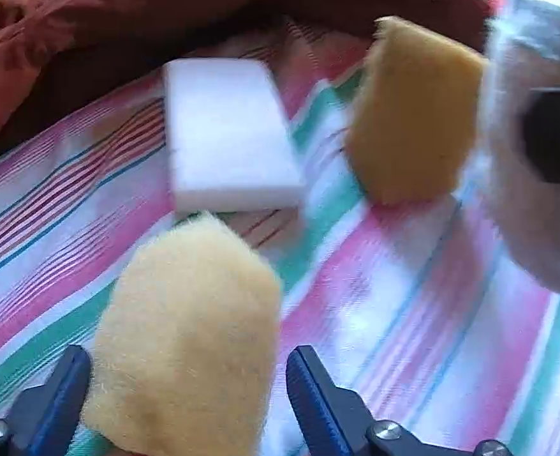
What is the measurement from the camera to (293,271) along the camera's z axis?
0.159 m

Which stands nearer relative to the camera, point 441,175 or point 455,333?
point 455,333

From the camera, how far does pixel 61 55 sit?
0.181 m

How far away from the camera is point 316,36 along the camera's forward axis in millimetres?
271

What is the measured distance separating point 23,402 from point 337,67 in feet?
0.836

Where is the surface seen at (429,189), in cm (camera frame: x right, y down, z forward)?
(7.4, -1.9, 18.2)

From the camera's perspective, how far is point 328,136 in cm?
19.7

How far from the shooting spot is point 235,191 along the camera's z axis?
0.159 m

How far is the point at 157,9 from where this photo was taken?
0.195 m

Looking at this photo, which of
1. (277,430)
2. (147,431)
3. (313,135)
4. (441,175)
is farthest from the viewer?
(313,135)

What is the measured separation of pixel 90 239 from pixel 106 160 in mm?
50

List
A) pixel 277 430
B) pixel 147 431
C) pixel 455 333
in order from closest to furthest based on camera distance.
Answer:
1. pixel 147 431
2. pixel 277 430
3. pixel 455 333

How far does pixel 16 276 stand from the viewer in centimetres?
14.3

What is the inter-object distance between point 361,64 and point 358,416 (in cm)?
23.9

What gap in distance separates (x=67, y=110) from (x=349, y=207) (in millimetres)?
173

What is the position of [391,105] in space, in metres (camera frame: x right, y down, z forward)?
(0.050, -0.052, 0.158)

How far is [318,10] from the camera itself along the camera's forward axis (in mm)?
262

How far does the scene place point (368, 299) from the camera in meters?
0.154

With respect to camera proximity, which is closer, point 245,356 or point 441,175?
point 245,356

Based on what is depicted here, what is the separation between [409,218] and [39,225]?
6.98 inches

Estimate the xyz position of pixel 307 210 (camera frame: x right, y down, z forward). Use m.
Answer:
(0.012, -0.008, 0.175)

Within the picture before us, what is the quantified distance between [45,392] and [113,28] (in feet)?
0.639

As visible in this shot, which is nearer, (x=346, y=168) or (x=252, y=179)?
(x=252, y=179)
